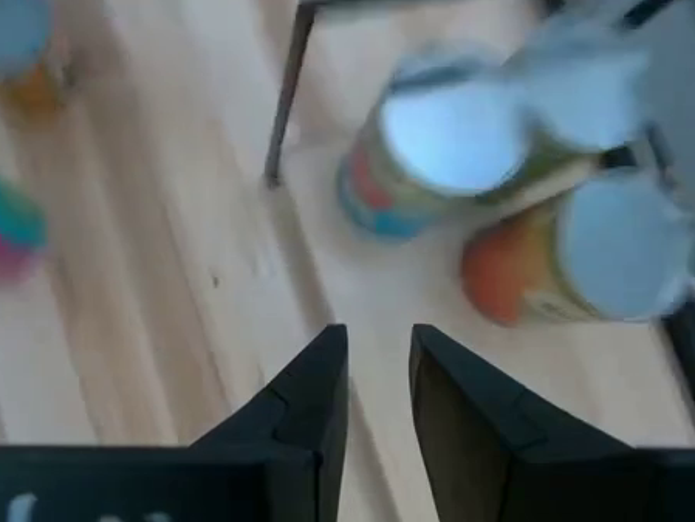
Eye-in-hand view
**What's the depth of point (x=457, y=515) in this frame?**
Around 83 mm.

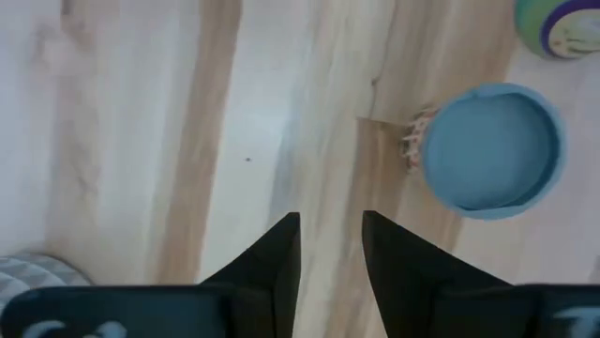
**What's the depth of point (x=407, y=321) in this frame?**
Around 71 mm.

